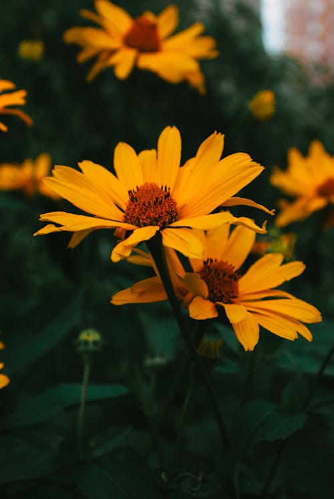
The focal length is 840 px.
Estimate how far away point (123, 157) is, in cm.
28.8
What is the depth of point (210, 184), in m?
0.262
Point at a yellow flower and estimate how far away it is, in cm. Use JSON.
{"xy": [155, 194], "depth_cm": 26.9}
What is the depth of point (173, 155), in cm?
28.2
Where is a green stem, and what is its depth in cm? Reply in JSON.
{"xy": [185, 328], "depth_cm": 25.5}
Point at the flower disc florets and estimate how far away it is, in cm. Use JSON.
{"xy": [151, 206], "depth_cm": 26.1}
